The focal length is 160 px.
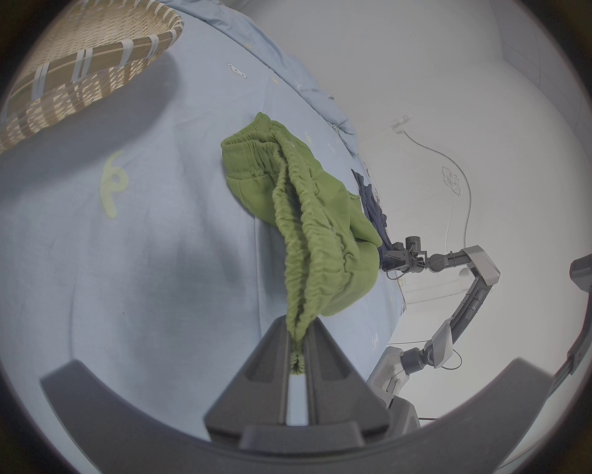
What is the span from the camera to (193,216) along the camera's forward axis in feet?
0.38

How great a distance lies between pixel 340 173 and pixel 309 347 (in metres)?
0.53

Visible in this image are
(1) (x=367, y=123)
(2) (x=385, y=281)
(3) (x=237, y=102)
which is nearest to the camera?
(3) (x=237, y=102)

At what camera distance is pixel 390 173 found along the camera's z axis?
104.6 centimetres

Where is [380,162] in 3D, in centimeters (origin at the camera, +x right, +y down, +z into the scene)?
(66.5, -59.5, 111.4)

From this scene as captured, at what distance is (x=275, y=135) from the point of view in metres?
0.13

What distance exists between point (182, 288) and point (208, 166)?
0.11 metres

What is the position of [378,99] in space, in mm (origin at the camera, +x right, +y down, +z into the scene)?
(842, -1412, 1214)

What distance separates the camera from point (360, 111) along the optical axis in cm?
133.1

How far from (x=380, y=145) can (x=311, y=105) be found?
2.876ft

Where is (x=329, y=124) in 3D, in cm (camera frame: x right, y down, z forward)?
(17.1, -59.0, 72.5)

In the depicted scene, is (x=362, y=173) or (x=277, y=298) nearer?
(x=277, y=298)

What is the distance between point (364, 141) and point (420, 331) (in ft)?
4.85

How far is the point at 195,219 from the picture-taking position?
0.381 feet

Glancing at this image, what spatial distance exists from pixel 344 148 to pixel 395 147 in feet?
2.03

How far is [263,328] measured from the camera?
0.13 metres

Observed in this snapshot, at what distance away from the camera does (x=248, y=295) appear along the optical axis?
0.13 meters

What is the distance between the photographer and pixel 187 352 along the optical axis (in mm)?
80

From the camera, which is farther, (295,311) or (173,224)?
(173,224)

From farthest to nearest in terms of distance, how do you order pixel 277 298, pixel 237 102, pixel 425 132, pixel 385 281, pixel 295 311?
pixel 425 132 → pixel 385 281 → pixel 237 102 → pixel 277 298 → pixel 295 311

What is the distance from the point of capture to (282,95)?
1.180 feet

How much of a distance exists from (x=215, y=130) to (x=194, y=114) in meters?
0.03
